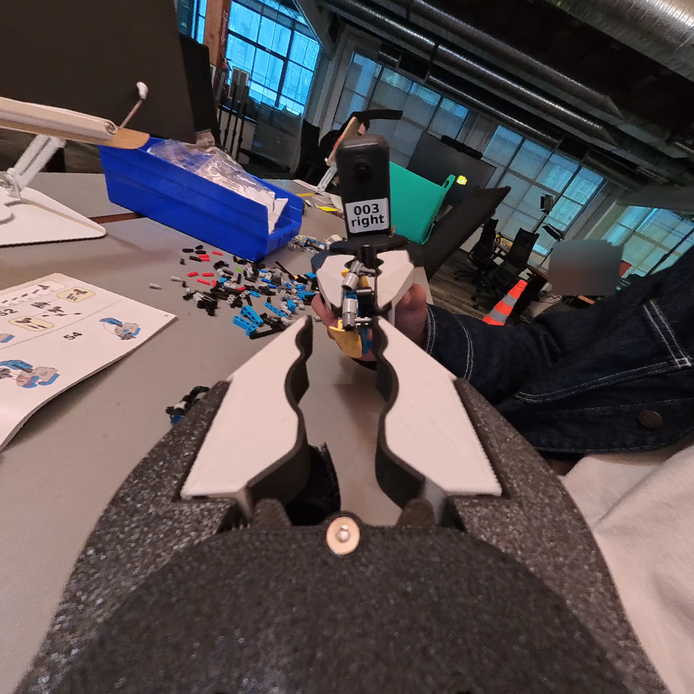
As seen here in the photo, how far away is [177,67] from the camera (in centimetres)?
40.7

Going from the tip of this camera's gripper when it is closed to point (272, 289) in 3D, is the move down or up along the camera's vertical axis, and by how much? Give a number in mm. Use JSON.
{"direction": "up", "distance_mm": 78}

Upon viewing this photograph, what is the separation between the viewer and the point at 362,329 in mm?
161

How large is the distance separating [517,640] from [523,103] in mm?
6229

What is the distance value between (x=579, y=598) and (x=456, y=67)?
20.612ft

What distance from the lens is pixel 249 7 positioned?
484.0 centimetres

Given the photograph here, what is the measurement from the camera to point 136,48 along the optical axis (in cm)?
35.2

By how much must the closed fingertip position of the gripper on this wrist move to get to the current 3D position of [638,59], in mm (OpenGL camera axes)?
(3196, 3130, -3036)

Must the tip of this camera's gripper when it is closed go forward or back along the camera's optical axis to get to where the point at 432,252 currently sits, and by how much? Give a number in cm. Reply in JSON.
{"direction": "forward", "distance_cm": 101.1}

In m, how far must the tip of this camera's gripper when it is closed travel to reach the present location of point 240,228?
0.417

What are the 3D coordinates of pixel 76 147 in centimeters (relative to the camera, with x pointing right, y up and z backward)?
(-211.1, 155.8, -227.5)

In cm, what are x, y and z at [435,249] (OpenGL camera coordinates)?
(34.7, 38.1, -113.8)

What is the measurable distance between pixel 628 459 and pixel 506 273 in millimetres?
3612

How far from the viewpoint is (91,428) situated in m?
0.201

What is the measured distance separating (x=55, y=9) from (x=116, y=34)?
0.202 ft

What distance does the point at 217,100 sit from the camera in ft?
10.191

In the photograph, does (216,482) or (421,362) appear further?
(421,362)

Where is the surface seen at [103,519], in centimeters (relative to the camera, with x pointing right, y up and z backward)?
(-4.8, -3.4, -5.8)

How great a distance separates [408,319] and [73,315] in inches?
12.45

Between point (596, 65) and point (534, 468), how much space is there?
18.450ft

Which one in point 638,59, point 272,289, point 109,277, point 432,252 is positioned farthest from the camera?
point 638,59

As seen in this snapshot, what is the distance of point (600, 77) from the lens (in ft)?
11.771

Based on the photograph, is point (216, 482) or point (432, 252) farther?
point (432, 252)

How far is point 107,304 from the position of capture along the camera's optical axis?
29.8 centimetres

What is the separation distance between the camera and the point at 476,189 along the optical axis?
118.6 centimetres

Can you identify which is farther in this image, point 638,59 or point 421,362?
point 638,59

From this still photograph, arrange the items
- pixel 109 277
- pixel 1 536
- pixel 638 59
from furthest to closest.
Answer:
pixel 638 59 > pixel 109 277 > pixel 1 536
